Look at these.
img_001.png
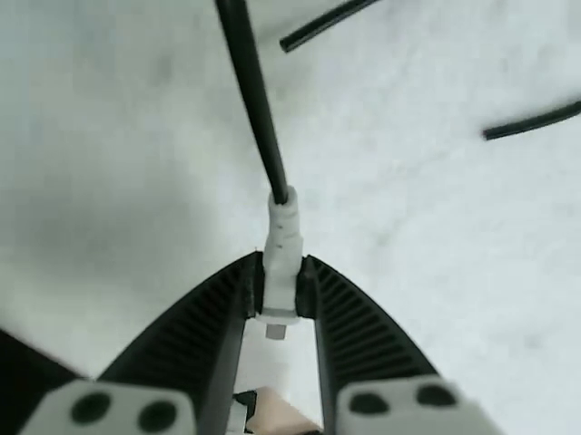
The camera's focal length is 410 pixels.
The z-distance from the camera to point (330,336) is 96 millimetres.
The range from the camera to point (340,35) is 152 millimetres.
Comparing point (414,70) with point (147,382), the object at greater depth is point (414,70).
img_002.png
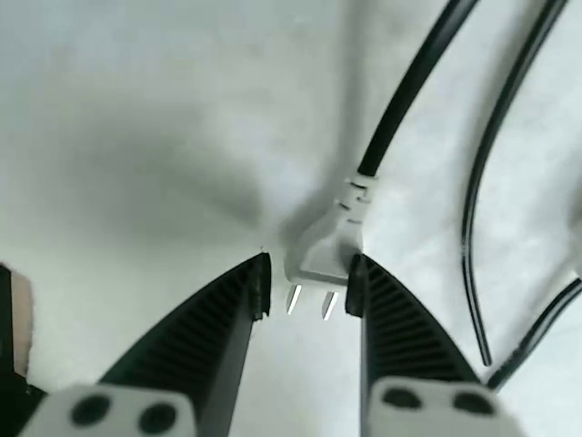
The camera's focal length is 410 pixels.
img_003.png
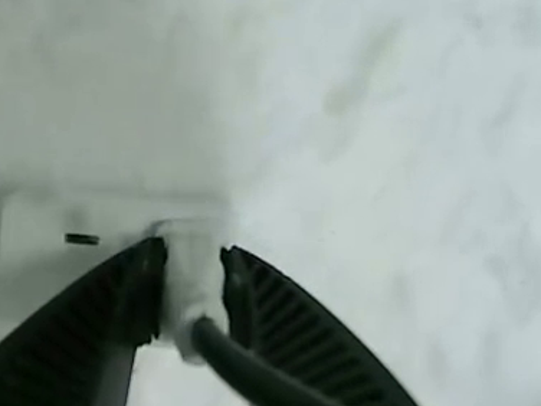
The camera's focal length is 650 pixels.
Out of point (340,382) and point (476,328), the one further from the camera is point (476,328).
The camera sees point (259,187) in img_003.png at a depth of 144 millimetres.
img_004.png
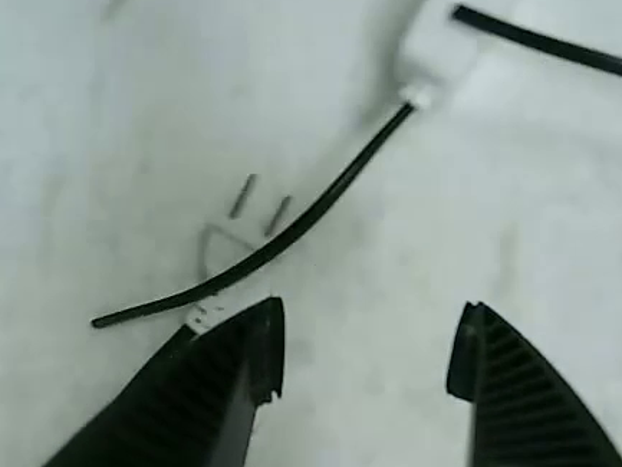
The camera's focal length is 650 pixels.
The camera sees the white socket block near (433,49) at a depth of 199 millimetres.
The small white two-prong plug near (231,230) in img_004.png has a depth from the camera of 218 millimetres.
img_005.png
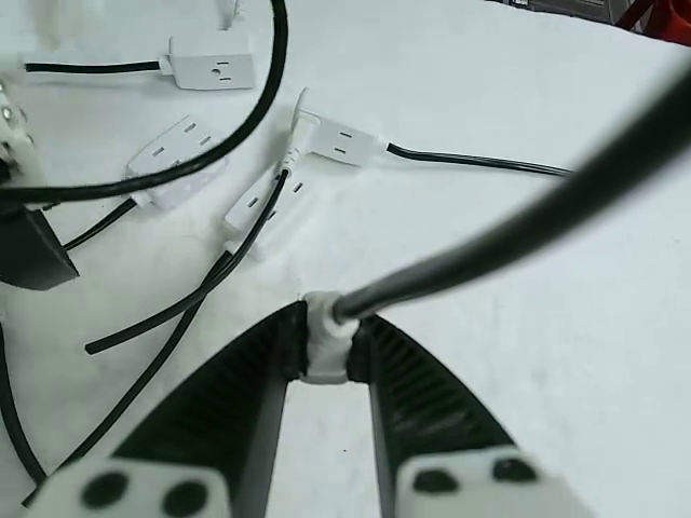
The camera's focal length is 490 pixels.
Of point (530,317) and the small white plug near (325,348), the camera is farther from point (530,317).
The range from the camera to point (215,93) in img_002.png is 114 millimetres.
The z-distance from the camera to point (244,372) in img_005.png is 104 millimetres.
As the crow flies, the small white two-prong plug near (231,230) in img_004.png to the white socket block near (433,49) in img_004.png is 86 millimetres.
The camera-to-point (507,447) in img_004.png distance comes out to 91 millimetres.
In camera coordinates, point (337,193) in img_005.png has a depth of 284 millimetres.
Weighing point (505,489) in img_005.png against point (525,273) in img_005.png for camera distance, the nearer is point (505,489) in img_005.png.
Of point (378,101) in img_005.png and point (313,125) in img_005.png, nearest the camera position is point (313,125) in img_005.png.
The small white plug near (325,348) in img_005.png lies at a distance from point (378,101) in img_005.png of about 236 millimetres.
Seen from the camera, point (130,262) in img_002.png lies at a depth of 145 millimetres.
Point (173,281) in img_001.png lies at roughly 189 millimetres from the camera.
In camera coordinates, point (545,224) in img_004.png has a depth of 193 millimetres.
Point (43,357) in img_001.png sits 198 millimetres from the camera.
